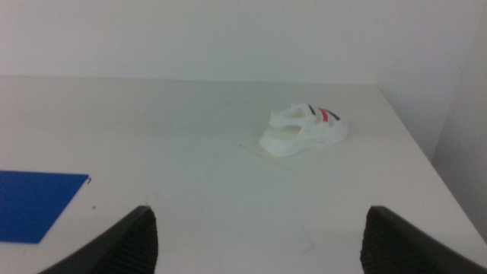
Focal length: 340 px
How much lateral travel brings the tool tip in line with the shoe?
right: 6.8 cm
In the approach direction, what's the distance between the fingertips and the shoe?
30.8 cm
